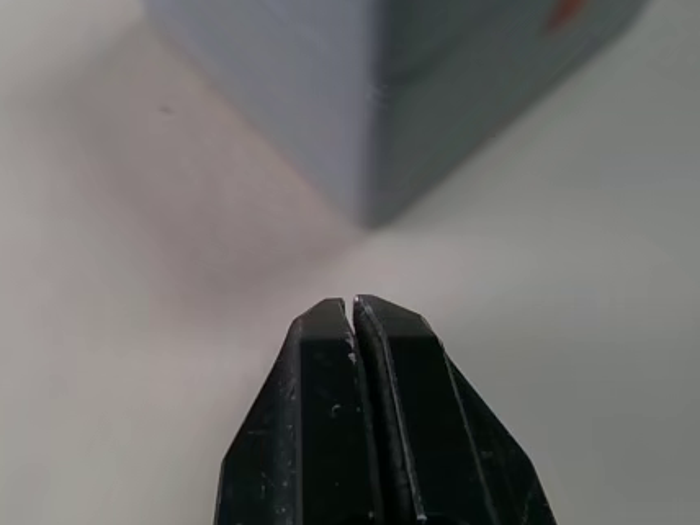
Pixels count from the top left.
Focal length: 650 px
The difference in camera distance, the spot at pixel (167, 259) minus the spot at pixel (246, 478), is 5.6cm.
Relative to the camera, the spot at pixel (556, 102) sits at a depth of 13.1cm.
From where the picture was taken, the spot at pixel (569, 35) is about 11.3cm away.
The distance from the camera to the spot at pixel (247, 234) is 12.0cm.
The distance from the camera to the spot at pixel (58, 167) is 12.4cm.
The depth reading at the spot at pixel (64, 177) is 12.3cm.
